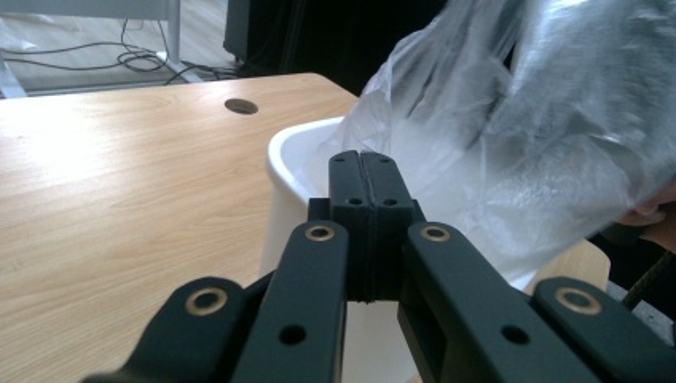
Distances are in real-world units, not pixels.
the point at (78, 117) / the point at (282, 115) distance = 254 millimeters
deeper of the point at (345, 58) and the point at (56, 120) = the point at (345, 58)
the point at (78, 117) camera depth = 383 millimeters
